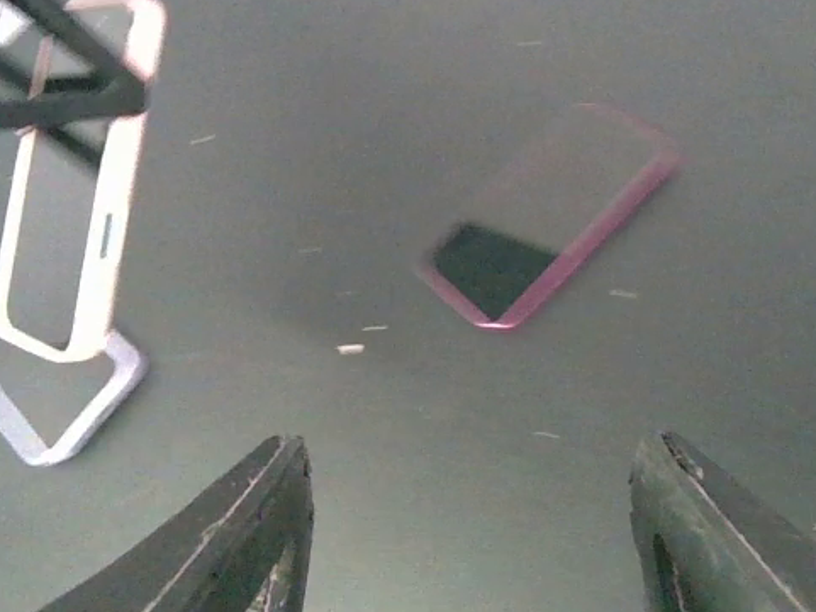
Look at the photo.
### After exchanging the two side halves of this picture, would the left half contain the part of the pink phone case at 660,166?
Yes

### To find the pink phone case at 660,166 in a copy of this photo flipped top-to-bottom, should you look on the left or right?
Right

